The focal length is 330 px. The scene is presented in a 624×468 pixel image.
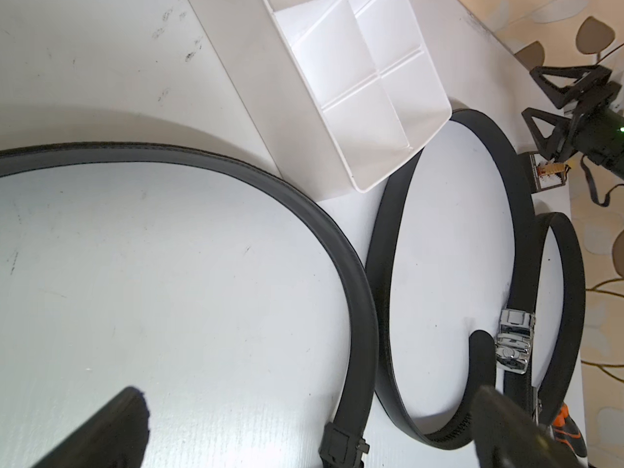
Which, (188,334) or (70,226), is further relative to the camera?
(188,334)

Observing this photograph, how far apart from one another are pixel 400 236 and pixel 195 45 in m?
0.265

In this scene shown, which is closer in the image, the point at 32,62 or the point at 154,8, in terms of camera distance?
the point at 32,62

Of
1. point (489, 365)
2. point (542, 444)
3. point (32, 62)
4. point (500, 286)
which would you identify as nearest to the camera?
point (542, 444)

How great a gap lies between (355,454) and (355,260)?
0.463ft

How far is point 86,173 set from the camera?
0.670 feet

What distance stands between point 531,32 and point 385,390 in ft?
2.089

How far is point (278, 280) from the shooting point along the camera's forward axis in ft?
0.908

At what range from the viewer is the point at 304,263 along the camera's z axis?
294mm

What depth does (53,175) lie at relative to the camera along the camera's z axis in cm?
19.5

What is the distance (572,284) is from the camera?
1.952ft

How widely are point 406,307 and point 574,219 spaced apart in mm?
622

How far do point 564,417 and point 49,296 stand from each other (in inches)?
27.27

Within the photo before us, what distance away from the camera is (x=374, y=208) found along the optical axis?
0.350m

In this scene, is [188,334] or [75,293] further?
[188,334]

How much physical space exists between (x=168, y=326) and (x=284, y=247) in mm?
105

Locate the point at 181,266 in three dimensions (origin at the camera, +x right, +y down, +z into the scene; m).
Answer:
(-0.092, 0.021, 0.234)

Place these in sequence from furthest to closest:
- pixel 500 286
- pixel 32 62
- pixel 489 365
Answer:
pixel 500 286 > pixel 489 365 > pixel 32 62

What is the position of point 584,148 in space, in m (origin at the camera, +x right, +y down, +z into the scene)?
(0.384, -0.113, 0.459)

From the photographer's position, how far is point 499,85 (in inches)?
21.57

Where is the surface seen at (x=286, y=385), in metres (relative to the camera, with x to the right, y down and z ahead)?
(-0.021, 0.116, 0.275)

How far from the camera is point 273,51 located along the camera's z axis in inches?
8.39

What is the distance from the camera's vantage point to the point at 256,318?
0.263 meters
